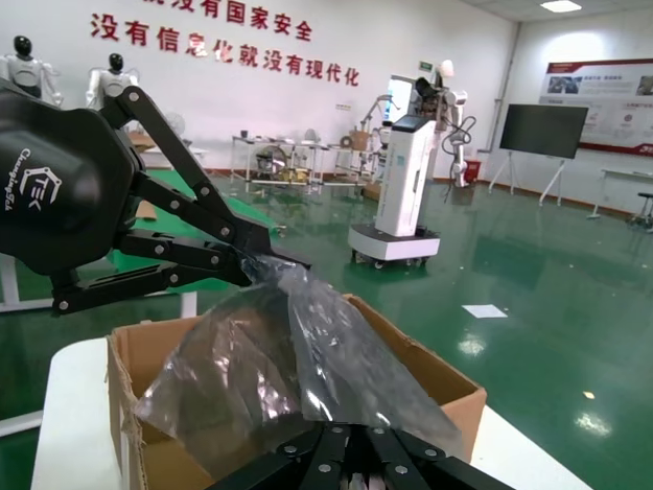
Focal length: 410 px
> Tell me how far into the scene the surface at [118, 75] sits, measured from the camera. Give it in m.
It's 4.91 metres away.
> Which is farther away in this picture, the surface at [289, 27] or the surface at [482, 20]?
The surface at [482, 20] sits farther back.
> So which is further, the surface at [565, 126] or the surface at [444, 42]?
The surface at [444, 42] is more distant.
